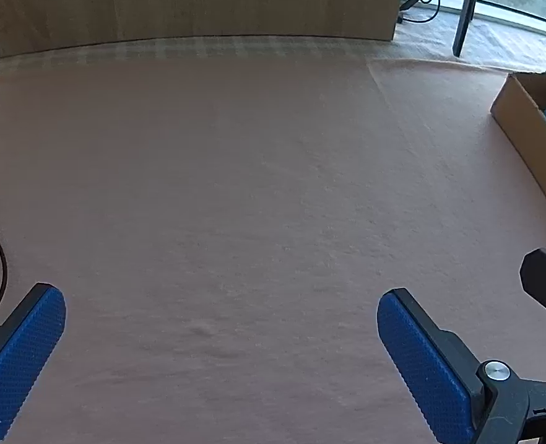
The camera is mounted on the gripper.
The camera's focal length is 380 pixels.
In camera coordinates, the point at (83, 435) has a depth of 20.0 centimeters.
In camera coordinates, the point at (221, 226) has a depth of 29.8 centimeters.
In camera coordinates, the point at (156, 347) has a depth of 24.1 centimeters.
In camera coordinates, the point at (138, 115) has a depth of 34.8 centimeters.
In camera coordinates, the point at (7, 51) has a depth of 37.2 centimeters.
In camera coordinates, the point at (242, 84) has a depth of 39.2 centimeters.
